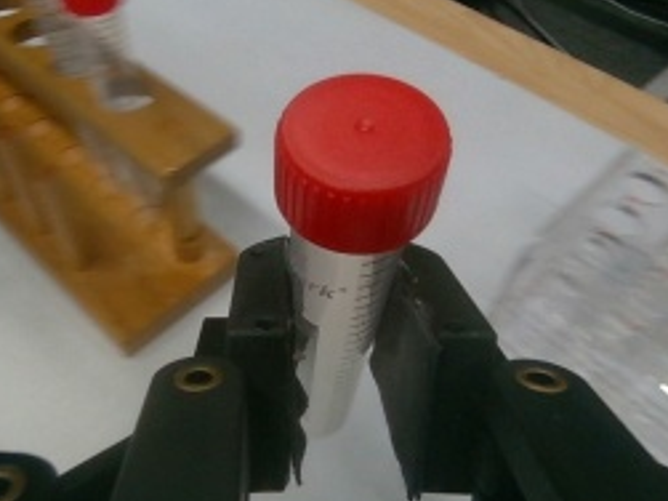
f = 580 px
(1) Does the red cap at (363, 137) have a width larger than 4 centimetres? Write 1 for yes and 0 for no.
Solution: 0
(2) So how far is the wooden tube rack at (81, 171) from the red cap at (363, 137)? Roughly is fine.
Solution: About 25 centimetres
